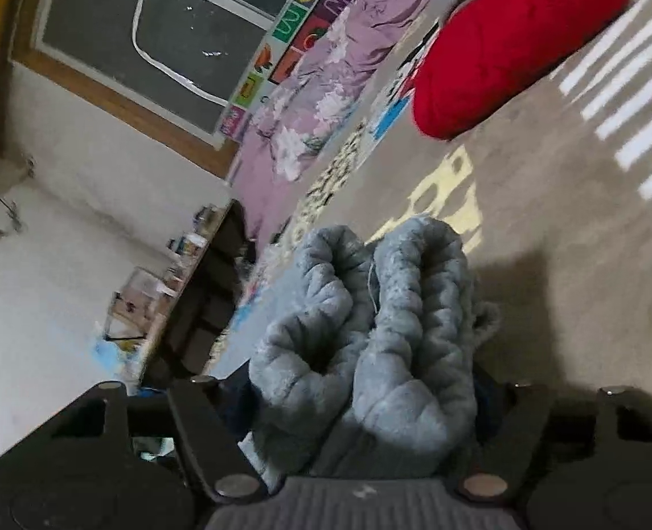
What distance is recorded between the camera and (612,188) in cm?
13.4

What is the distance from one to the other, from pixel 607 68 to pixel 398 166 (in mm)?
267

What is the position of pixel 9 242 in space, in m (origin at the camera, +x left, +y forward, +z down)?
(1.804, 1.910, -0.122)

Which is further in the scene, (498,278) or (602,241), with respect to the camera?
(498,278)

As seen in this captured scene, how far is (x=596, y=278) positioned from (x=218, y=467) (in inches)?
5.12

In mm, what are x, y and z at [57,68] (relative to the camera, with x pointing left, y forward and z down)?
(1495, 1800, -1056)

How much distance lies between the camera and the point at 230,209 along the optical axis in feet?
7.055

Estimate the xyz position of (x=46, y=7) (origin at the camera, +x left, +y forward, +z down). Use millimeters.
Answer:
(1538, 1587, -1355)

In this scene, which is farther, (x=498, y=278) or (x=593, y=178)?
(x=498, y=278)

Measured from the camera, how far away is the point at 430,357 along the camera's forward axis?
102 millimetres

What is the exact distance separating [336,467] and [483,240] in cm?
15.2

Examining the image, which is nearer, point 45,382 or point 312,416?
point 312,416

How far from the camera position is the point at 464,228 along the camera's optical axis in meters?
0.235

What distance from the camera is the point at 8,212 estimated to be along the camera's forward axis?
2.002 metres

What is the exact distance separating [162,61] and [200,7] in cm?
32.5

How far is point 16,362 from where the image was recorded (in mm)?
1574

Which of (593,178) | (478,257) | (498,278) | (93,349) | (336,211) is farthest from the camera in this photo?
(93,349)

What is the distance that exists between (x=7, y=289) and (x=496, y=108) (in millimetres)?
2348

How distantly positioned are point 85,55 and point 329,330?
234.2cm

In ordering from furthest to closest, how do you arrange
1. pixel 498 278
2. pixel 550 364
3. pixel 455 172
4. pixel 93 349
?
1. pixel 93 349
2. pixel 455 172
3. pixel 498 278
4. pixel 550 364

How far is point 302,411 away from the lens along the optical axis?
0.321 feet

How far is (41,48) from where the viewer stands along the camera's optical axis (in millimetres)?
1743

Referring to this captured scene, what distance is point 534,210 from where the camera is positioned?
17.8 cm
